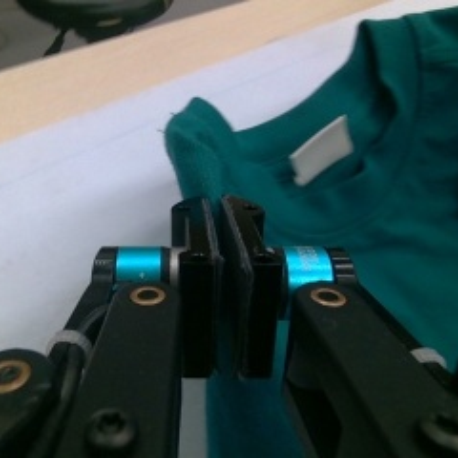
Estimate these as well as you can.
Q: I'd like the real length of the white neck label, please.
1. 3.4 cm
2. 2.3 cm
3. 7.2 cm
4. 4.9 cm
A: 1. 3.4 cm
